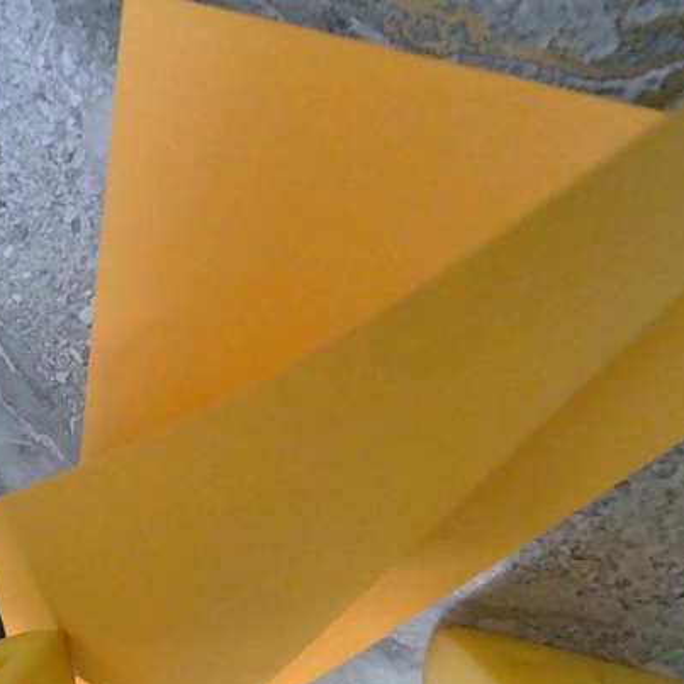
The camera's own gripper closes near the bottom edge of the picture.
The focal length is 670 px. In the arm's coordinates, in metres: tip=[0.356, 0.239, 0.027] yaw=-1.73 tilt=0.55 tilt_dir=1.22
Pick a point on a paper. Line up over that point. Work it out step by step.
Paper: pixel (401, 287)
Spot straight below the gripper: (257, 659)
Gap right in the image: about 0.017 m
Gap up in the image: about 0.052 m
Image right, in the arm's axes = (cos(yaw), sin(yaw)) = (cos(-1.73), sin(-1.73)) = (-0.159, -0.987)
Image up, in the arm's axes = (-sin(yaw), cos(yaw)) = (0.987, -0.159)
Move = gap right * image right + gap up * image up = 0.017 * (-0.159, -0.987) + 0.052 * (0.987, -0.159) = (0.049, -0.025) m
Goal = tip + move = (0.356, 0.239) + (0.049, -0.025) = (0.405, 0.214) m
Length of the move = sqrt(0.049^2 + (-0.025)^2) = 0.055 m
Lined up before moving (within 0.02 m)? 0.055 >= 0.02, so no
